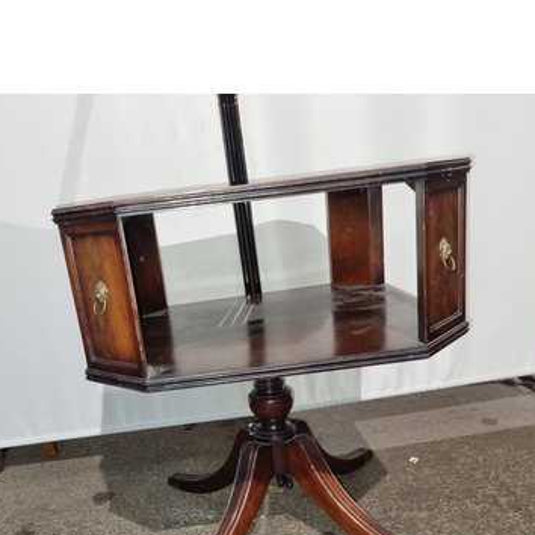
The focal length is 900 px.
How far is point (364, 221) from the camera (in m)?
1.655
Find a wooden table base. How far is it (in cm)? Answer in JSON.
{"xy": [284, 466], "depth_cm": 158.6}
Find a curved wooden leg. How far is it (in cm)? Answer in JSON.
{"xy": [225, 532], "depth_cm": 152.3}
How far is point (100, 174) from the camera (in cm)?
181.8
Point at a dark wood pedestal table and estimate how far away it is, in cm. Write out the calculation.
Pixel: (271, 336)
Edge pixels: (98, 381), (461, 263)
Apparent size = √((461 − 98)² + (381 − 263)²) = 382 px
Physical size ≈ 61.4 cm
Distance from the camera = focal length × physical size / apparent size = 900 × 61.4 / 382 = 144.7 cm
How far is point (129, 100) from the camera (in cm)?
177.6
